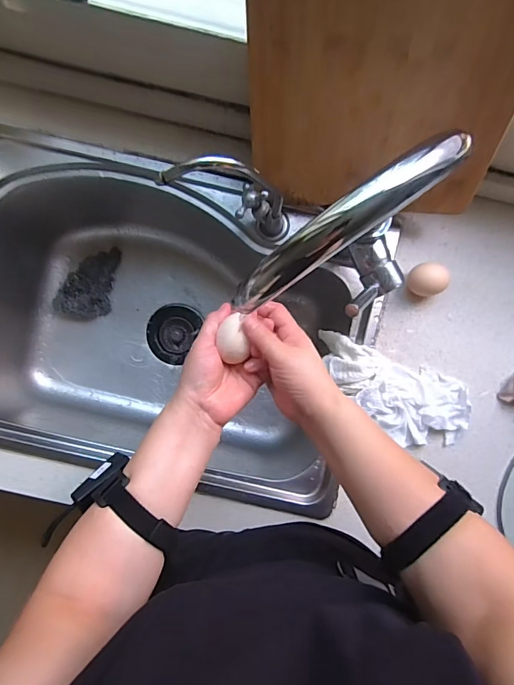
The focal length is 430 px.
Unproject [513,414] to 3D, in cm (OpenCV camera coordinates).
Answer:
(35.1, 10.9, 60.8)

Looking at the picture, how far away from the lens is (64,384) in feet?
2.47

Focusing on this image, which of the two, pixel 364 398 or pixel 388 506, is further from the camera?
pixel 364 398

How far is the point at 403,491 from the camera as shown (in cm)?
35.4

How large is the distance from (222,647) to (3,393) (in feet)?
1.89

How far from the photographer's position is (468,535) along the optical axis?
323 mm

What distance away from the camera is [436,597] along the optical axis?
1.037 ft

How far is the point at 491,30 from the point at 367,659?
491 mm

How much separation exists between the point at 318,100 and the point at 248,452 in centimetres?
49.9

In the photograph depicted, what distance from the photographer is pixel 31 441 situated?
0.56 metres

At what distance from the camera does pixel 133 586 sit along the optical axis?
35.5 centimetres

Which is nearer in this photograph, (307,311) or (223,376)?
(223,376)

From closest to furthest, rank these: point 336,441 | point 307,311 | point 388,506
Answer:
point 388,506
point 336,441
point 307,311

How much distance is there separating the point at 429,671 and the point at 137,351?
64.8 cm

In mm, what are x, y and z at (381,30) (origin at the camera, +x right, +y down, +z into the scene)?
(105, -266, 405)

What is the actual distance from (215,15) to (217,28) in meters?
0.01

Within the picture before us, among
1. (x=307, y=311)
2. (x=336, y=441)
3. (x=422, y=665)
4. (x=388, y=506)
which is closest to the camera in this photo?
(x=422, y=665)

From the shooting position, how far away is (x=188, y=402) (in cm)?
41.8

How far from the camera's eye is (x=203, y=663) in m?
0.24

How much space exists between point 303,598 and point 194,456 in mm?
159

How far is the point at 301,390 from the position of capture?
40.8 cm

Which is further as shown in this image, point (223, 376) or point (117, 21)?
point (117, 21)

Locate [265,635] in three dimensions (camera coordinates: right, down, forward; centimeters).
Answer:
(0.5, 19.7, 26.6)
